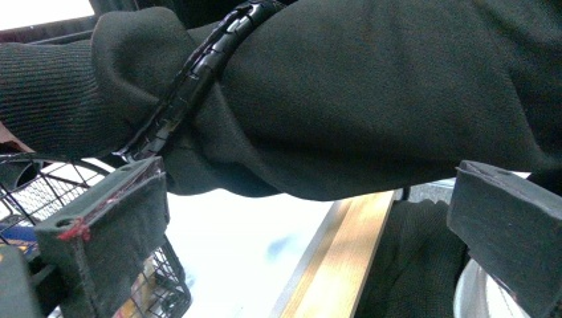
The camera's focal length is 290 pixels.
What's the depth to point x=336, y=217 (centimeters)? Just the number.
31.0
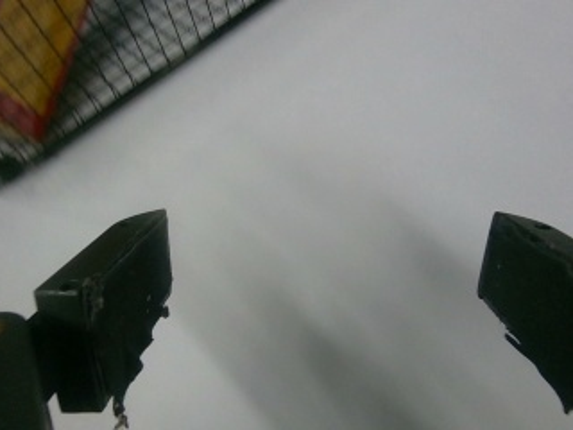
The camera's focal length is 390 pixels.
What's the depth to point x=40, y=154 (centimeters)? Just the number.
21.7
